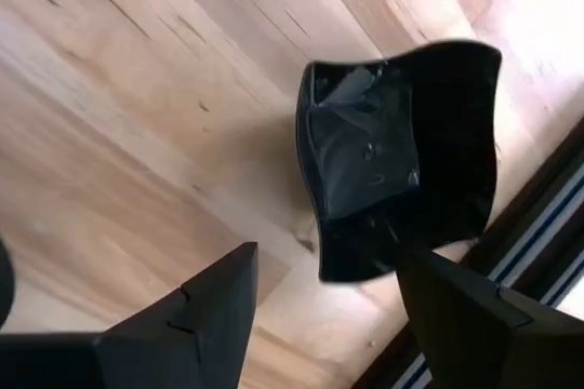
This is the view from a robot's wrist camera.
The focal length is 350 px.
Would shoving the black frame rail at (x=553, y=249) leftward bring it closer to the middle of the picture?

Yes.

To get the small square wavy-rimmed plate at (x=396, y=151) more centred, should the arm rotate the camera a bit right?

Yes.

